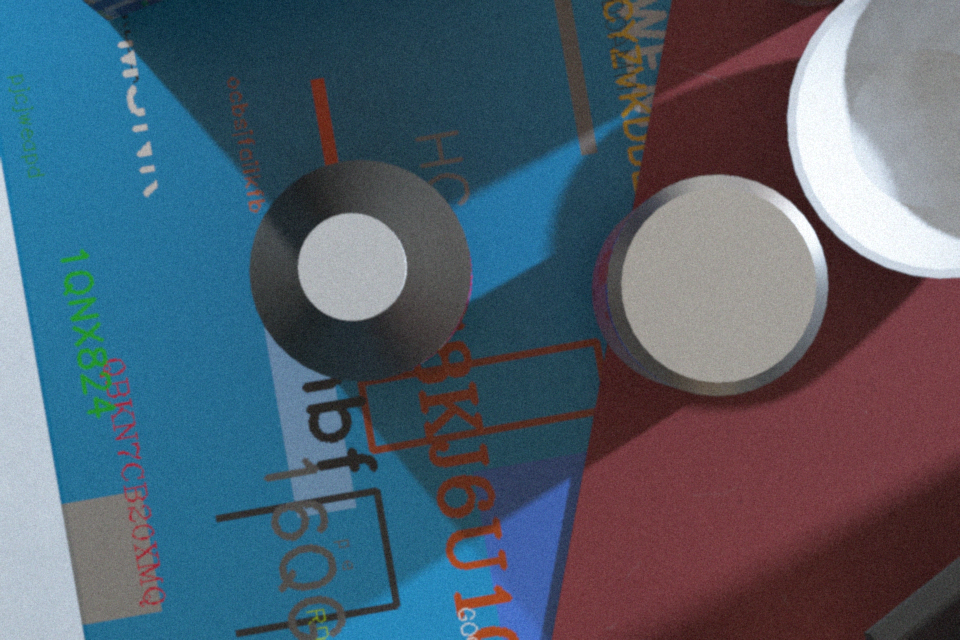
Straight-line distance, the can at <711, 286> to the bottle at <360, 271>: 11.4 centimetres.
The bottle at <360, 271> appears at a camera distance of 77.1 centimetres.
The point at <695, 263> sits 82.1 centimetres from the camera.
